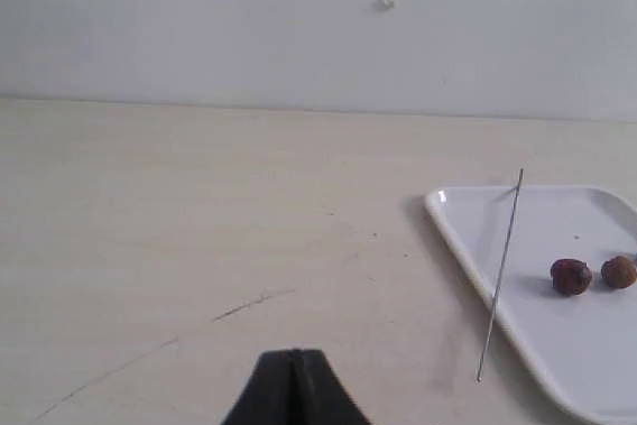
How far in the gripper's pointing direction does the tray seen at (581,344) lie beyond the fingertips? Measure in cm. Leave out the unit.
22.5

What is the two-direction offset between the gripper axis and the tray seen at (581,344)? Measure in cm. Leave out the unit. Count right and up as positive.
(19.8, -12.2)

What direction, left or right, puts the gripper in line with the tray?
right

